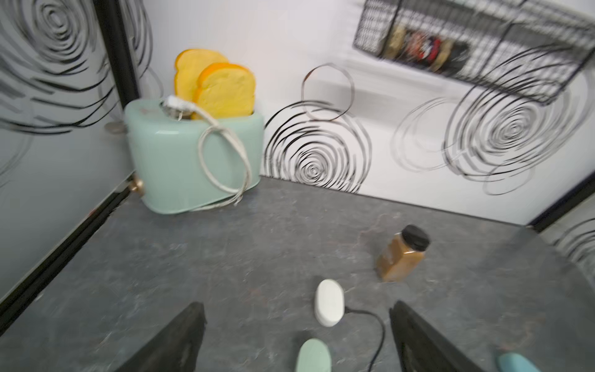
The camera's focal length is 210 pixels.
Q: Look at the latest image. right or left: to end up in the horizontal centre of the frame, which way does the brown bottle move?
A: left
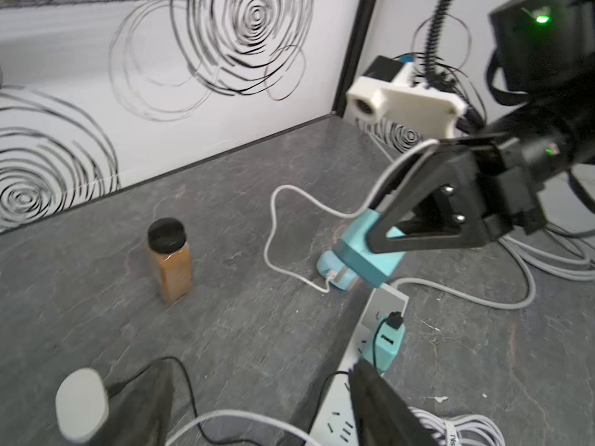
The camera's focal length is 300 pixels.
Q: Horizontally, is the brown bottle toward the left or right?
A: left
